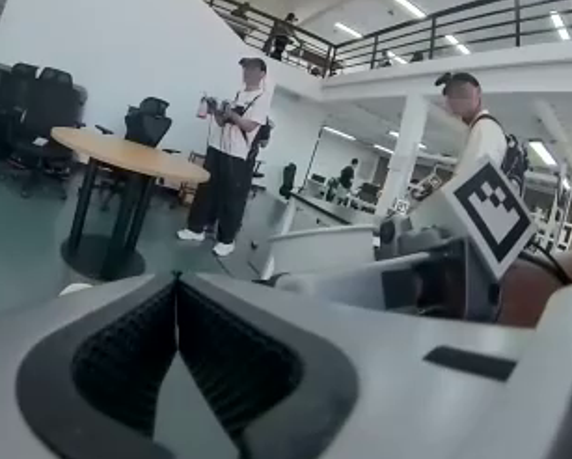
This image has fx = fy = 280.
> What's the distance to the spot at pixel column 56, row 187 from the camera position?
199 centimetres
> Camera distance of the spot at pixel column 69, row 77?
176 centimetres
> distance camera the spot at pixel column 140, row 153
138 centimetres
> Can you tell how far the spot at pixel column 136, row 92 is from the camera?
266 centimetres
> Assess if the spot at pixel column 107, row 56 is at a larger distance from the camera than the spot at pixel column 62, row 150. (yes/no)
yes
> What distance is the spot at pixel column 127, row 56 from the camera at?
244 centimetres
